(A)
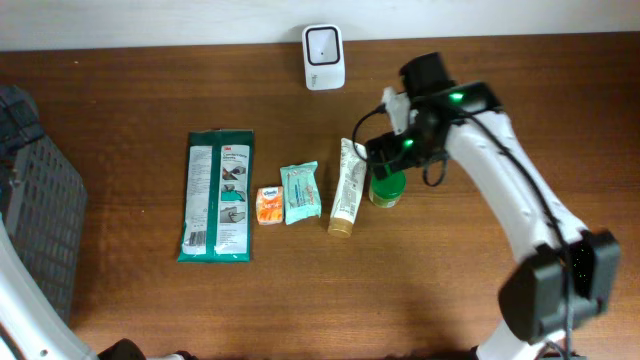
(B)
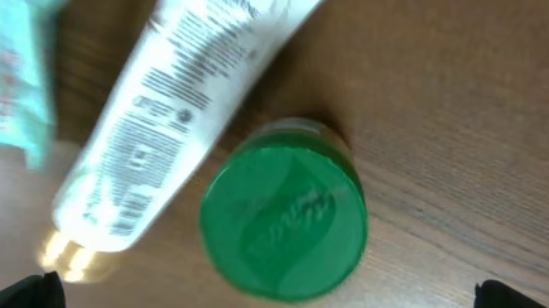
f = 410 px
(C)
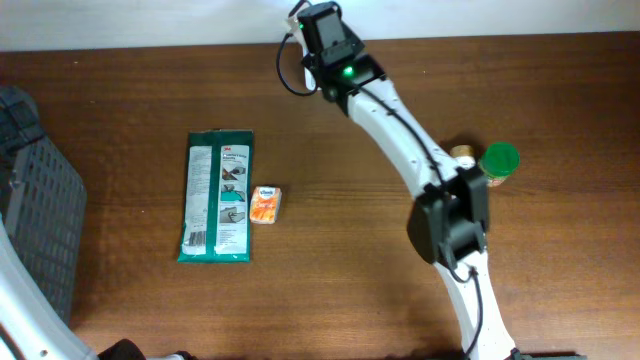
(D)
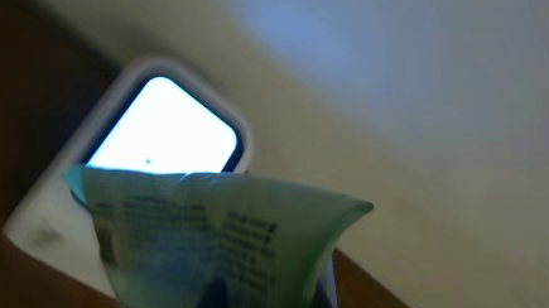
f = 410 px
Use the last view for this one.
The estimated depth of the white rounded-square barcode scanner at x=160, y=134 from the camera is 22.9 cm.
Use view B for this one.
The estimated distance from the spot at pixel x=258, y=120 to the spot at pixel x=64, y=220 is 11.8 cm.
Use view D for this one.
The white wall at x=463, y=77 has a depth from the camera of 22.0 cm.
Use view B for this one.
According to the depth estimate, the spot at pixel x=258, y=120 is 23.9 cm from the camera.
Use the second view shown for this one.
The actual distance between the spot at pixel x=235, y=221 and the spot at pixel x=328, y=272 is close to 4.2 cm.
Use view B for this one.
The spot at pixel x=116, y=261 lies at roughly 26.7 cm from the camera.
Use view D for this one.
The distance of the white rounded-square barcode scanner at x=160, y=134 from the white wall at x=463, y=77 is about 16.7 cm.
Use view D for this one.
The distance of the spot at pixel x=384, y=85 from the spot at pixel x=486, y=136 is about 6.7 cm.
